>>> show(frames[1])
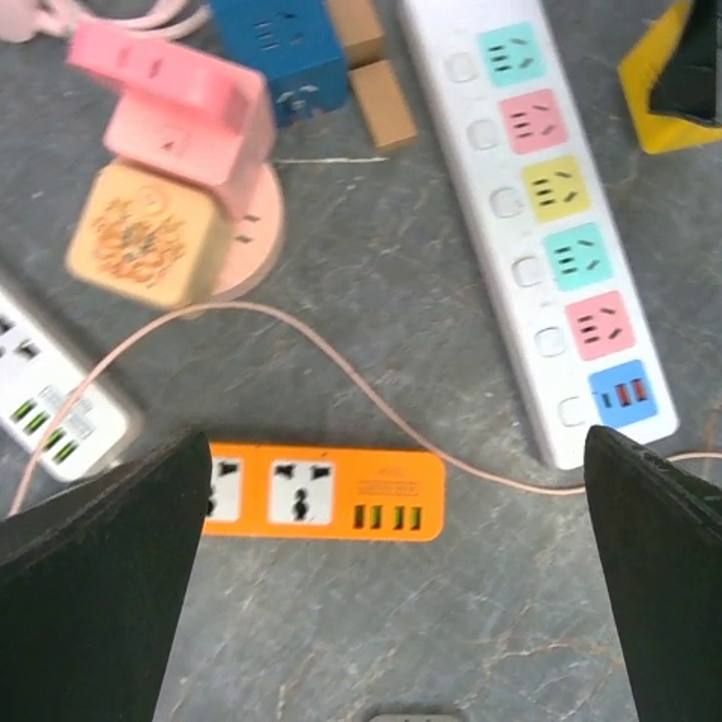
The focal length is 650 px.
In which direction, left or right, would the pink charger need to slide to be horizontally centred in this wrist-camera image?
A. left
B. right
B. right
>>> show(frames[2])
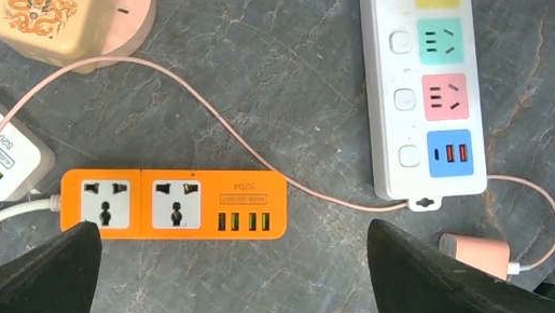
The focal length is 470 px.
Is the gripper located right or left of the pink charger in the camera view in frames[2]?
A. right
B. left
B. left
